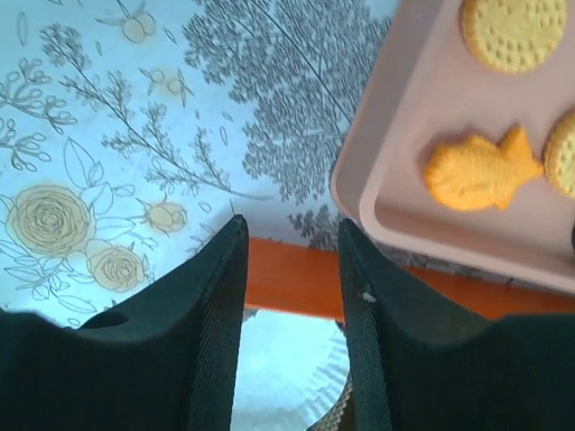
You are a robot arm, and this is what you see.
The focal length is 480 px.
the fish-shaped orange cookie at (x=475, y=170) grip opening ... 0.03 metres
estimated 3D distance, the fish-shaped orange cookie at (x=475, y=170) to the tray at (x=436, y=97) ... 0.04 metres
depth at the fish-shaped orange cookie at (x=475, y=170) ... 0.22 metres
